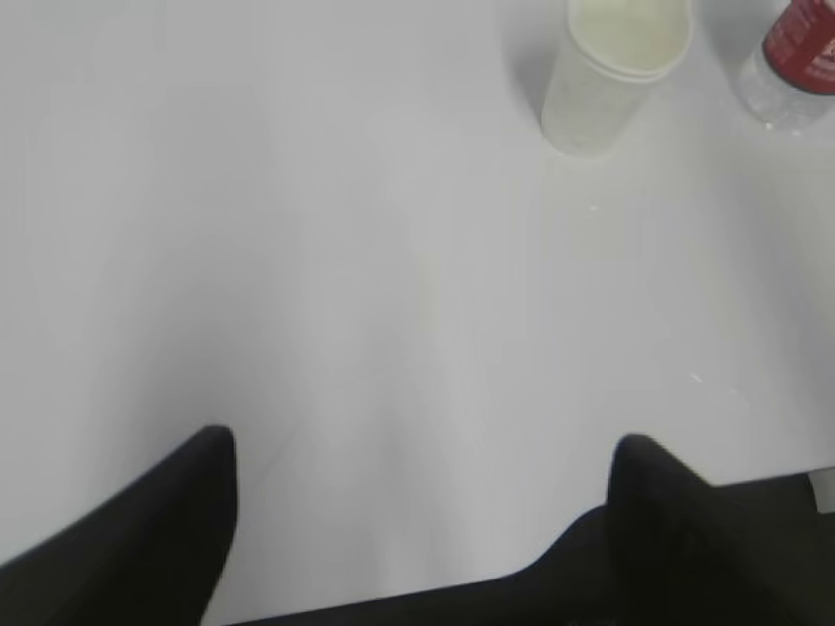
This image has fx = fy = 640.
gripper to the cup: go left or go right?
right
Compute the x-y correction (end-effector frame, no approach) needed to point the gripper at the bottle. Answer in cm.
right by 22.5, up by 5.7
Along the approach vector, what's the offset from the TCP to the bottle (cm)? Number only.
32.6
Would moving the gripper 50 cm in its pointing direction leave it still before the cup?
no
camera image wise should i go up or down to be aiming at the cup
up
